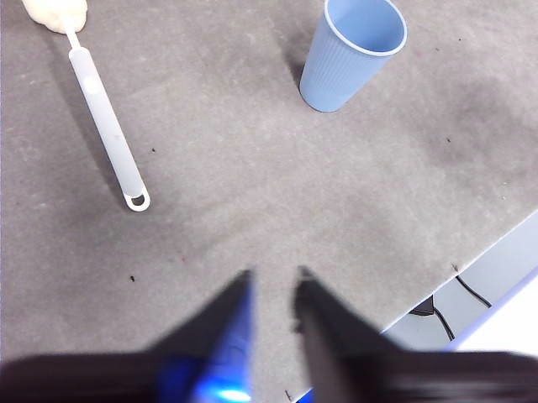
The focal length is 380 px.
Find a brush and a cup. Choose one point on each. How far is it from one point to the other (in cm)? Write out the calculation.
Brush: at (103, 113), depth ≈ 34.1 cm
Cup: at (352, 54), depth ≈ 34.1 cm
Gap across the image ≈ 22.7 cm
Depth gap = 34.1 − 34.1 = 0.0 cm
Straight-line distance = √(gap across the image² + depth gap²) = √(22.7² + 0.0²) = 22.7 cm
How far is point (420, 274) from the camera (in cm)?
38.8
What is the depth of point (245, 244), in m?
0.349
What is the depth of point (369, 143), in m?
0.436
